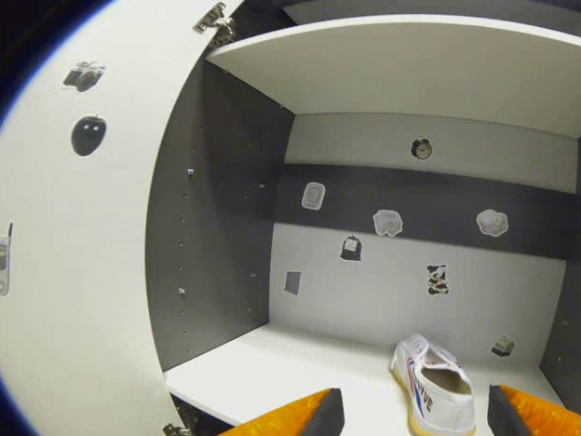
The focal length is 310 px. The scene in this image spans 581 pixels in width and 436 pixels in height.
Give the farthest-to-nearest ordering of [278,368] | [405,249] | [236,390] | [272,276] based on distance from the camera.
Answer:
1. [272,276]
2. [405,249]
3. [278,368]
4. [236,390]

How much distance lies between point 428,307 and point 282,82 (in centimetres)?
45.2

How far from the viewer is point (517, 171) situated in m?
0.341

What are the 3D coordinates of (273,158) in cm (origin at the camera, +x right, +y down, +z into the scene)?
(-3.6, -11.6, 51.9)

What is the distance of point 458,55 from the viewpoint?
0.774 feet

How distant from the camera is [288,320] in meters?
0.519

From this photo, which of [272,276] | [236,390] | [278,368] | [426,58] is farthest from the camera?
[272,276]

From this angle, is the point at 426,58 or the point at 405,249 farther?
the point at 405,249

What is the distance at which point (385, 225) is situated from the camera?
0.440 meters

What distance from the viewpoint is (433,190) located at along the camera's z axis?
0.407 m

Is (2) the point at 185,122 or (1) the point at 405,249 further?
(1) the point at 405,249

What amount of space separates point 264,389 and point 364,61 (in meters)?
0.456

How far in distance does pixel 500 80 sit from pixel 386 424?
451 millimetres

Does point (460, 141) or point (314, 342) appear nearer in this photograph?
point (460, 141)

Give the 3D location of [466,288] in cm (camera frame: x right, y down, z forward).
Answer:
(25.7, 11.8, 36.9)

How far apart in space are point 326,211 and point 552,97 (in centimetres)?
39.0

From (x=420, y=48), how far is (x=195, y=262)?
0.388 meters

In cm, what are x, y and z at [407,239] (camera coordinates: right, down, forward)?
(17.6, 3.7, 42.2)

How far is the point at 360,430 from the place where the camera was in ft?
0.687

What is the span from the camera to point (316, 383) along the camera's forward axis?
324mm

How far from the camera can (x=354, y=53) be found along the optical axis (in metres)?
0.294

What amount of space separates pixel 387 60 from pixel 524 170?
275 mm

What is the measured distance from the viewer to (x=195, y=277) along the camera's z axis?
0.383 meters
